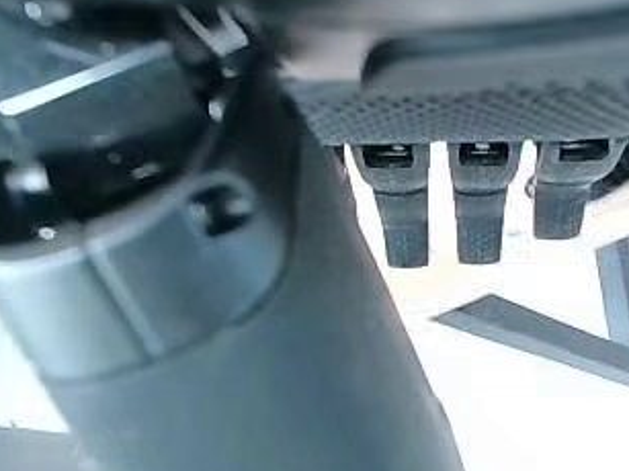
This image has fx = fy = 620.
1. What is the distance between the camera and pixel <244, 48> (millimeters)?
60 mm
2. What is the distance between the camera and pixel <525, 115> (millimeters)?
84 mm
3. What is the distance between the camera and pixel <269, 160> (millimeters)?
56 mm
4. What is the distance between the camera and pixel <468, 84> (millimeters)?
61 mm
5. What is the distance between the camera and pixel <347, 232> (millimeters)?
63 mm
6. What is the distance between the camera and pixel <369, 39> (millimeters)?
56 mm
